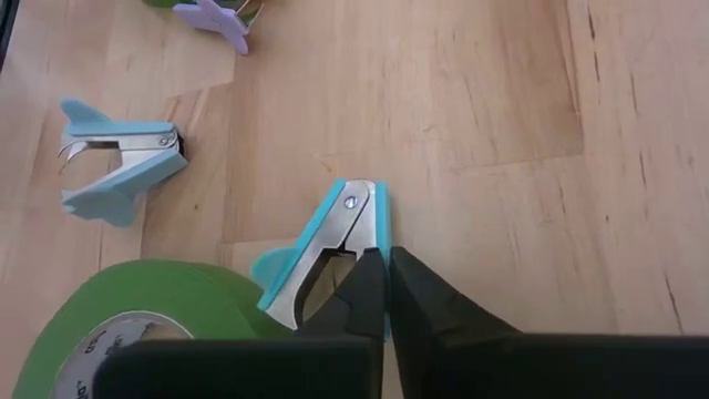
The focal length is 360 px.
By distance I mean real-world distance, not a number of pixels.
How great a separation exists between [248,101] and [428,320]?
0.451 ft

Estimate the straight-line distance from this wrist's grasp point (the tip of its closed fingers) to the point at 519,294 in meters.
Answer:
0.043

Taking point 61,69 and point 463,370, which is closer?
point 463,370

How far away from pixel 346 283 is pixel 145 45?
0.656 feet

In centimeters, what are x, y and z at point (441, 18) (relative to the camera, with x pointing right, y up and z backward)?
(3.6, 7.4, -14.4)

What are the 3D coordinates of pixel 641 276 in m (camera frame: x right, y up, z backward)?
(0.084, -0.021, -0.103)

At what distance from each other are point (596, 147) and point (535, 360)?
10.5 centimetres

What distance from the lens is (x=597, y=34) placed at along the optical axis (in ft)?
0.403

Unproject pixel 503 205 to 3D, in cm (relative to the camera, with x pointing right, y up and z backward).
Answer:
(5.1, -0.1, -12.0)

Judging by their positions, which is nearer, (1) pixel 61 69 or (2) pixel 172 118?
(2) pixel 172 118

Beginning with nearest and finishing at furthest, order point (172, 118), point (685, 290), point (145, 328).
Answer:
point (685, 290) < point (145, 328) < point (172, 118)

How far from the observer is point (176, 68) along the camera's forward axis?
18.9 cm

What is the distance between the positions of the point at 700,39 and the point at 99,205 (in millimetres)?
231

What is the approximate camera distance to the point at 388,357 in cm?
12.0

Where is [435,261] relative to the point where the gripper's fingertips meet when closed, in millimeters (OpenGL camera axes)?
(18, -2, -13)

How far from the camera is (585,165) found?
11.5 centimetres

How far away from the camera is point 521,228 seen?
0.116m

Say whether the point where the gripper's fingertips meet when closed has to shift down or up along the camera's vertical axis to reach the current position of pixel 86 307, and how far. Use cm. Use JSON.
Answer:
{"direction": "down", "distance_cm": 2.2}

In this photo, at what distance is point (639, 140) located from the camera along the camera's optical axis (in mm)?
111

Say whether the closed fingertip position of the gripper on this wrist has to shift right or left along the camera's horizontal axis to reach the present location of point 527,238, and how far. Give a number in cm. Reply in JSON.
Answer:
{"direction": "right", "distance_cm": 4.6}

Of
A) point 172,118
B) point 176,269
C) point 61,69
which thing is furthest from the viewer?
point 61,69

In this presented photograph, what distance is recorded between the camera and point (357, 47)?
15.4 centimetres

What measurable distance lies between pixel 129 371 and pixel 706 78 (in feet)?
0.526

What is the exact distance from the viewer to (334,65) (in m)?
0.156

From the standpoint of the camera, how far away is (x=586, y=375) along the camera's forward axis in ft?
0.116

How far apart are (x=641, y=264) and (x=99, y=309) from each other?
0.185 m

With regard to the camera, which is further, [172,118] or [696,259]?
[172,118]
